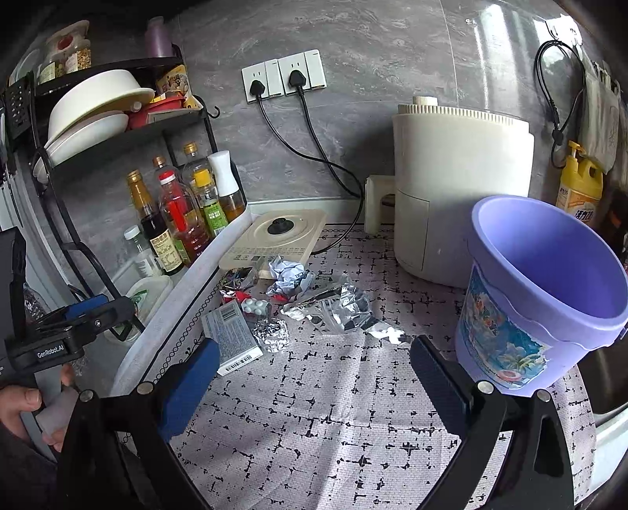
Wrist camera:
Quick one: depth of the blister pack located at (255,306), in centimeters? 32.9 centimeters.
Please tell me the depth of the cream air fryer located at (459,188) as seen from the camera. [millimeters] 230 millimeters.
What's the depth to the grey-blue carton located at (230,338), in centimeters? 28.9 centimeters.
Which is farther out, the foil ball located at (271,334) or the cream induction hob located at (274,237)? The cream induction hob.
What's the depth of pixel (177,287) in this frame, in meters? 0.382 meters.
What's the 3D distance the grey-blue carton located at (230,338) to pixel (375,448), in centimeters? 21.6 centimeters.
